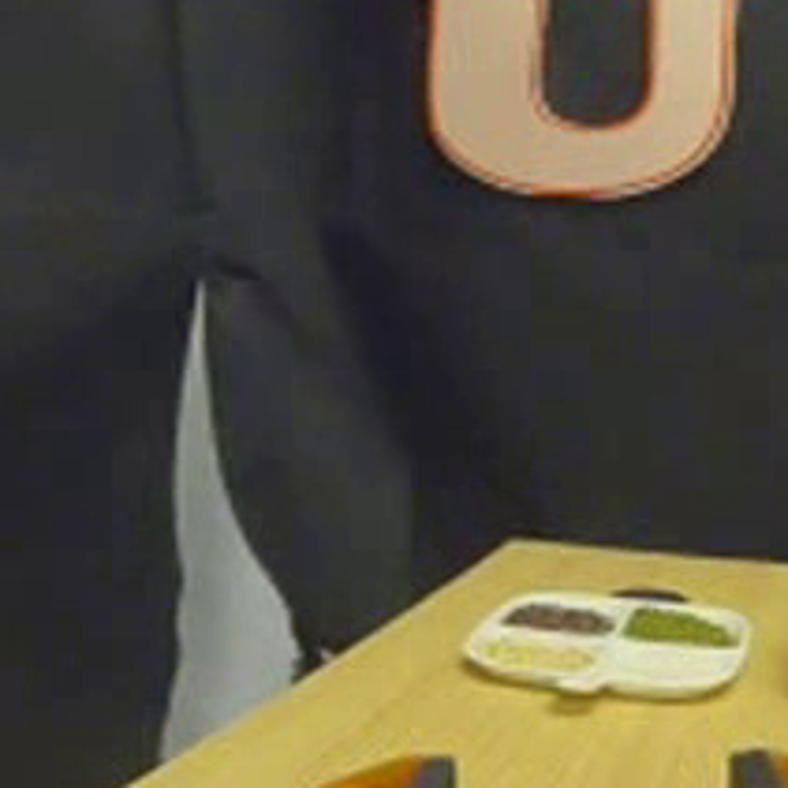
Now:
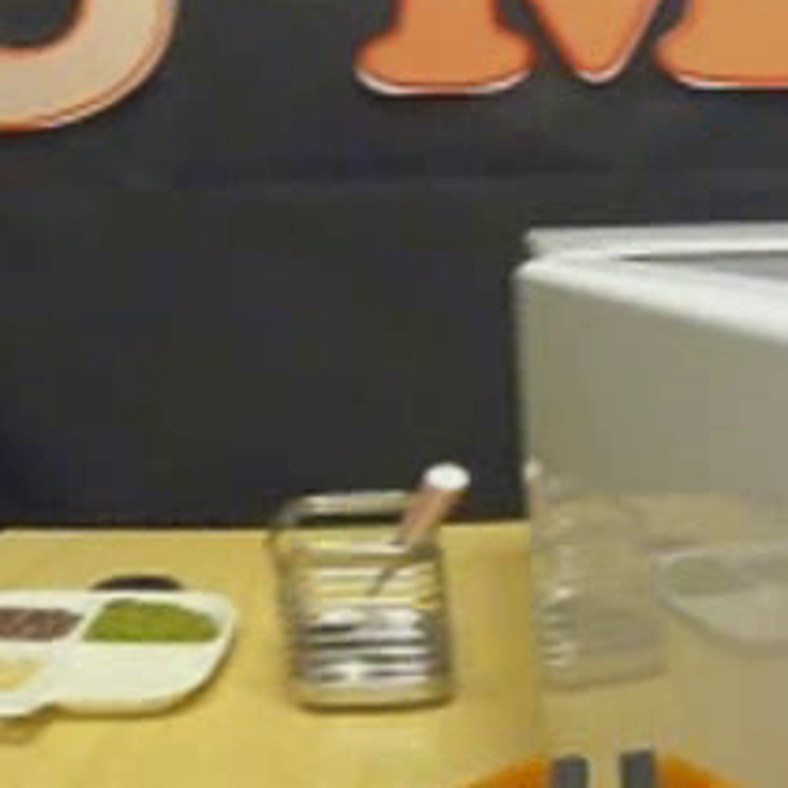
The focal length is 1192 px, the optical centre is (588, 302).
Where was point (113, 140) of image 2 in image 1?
[660, 213]
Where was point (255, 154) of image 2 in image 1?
[786, 238]
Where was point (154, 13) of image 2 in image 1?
[714, 106]
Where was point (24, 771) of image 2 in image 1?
[582, 738]
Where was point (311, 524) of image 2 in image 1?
out of view
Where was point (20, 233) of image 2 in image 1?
[557, 285]
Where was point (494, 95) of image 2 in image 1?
out of view
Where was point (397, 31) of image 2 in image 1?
out of view
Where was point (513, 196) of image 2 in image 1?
out of view
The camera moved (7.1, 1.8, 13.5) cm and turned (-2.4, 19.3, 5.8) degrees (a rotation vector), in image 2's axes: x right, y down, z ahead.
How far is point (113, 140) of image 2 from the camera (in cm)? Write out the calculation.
In image 1: (660, 213)
Lens distortion: too large to triangulate
Estimated depth ~ 82.8 cm
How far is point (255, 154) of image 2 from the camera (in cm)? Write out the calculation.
In image 1: (786, 238)
Lens distortion: too large to triangulate
Estimated depth ~ 84.1 cm
